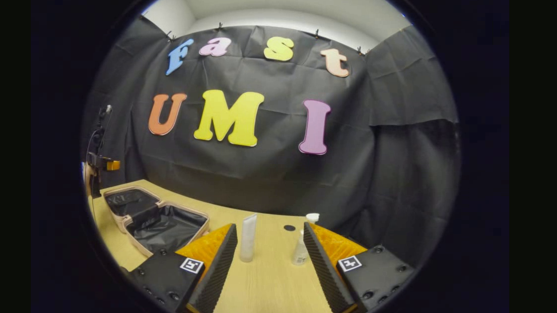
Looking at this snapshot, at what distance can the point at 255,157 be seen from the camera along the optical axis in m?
0.868

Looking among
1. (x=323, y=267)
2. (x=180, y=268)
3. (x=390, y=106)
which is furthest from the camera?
(x=390, y=106)

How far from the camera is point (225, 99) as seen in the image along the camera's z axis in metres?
0.846

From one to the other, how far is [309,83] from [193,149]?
0.808 m

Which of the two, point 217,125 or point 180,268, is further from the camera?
point 217,125

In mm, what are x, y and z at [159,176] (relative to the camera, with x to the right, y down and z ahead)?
(-778, 138, 860)

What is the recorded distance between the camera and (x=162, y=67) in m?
0.814

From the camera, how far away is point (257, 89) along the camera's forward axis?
33.96 inches

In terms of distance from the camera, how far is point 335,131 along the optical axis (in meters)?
0.909

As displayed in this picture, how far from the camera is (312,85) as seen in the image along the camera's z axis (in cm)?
88.6

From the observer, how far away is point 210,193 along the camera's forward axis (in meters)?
0.860

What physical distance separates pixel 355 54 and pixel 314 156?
953 millimetres

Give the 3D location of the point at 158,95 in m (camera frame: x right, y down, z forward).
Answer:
(-0.811, -0.505, 0.829)

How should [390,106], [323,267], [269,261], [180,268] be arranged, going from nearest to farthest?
1. [180,268]
2. [323,267]
3. [269,261]
4. [390,106]

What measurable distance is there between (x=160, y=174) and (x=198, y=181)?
0.309 meters

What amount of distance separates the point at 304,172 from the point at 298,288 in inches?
26.55

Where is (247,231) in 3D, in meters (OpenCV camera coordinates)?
(-0.081, 0.230, 0.395)

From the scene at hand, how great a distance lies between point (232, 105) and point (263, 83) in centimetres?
22.9

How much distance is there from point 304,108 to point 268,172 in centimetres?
45.6

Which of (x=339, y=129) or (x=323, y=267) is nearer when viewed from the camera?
(x=323, y=267)

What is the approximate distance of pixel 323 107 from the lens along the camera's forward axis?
883mm

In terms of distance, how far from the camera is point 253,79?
0.858m

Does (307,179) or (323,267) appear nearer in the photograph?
(323,267)
